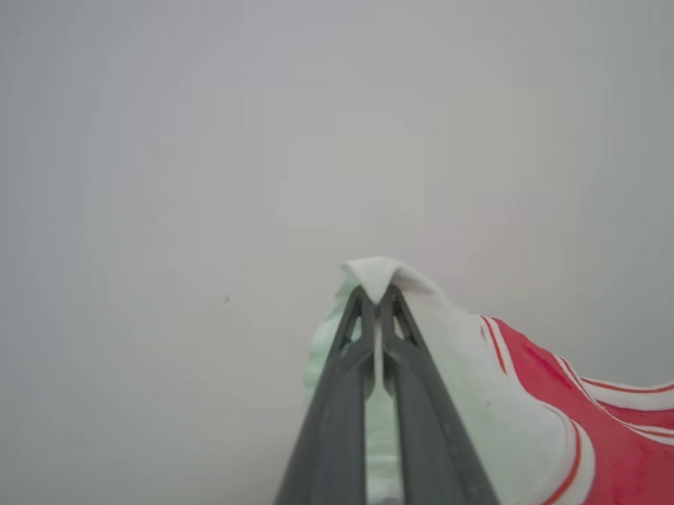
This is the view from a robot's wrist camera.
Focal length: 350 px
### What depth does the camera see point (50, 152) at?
The camera sees point (50, 152) at a depth of 0.358 m.

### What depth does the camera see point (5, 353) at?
The camera sees point (5, 353) at a depth of 0.391 m.

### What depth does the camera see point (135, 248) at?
The camera sees point (135, 248) at a depth of 0.379 m.

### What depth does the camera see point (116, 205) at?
The camera sees point (116, 205) at a depth of 0.374 m.

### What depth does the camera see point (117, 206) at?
The camera sees point (117, 206) at a depth of 0.374 m.

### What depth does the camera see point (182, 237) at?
The camera sees point (182, 237) at a depth of 0.382 m.

